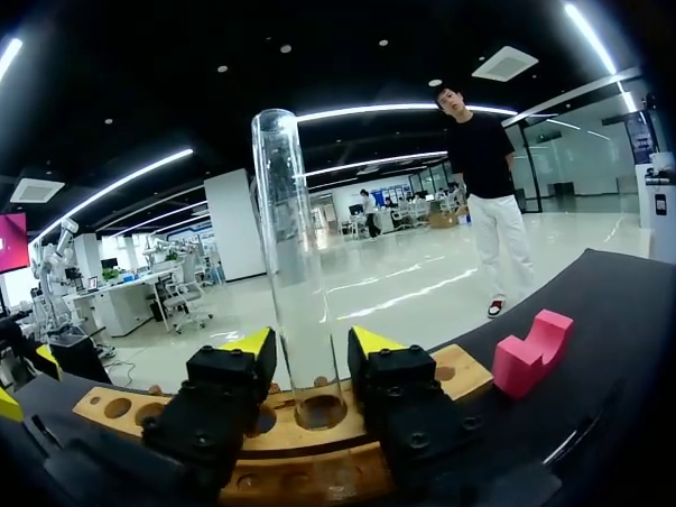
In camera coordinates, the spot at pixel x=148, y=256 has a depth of 3.4 m.
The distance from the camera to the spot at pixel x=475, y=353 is 0.2 m.
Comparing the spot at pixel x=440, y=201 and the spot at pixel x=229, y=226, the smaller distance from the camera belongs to the spot at pixel x=229, y=226.
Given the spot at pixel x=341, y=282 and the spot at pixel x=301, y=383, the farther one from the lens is the spot at pixel x=341, y=282.
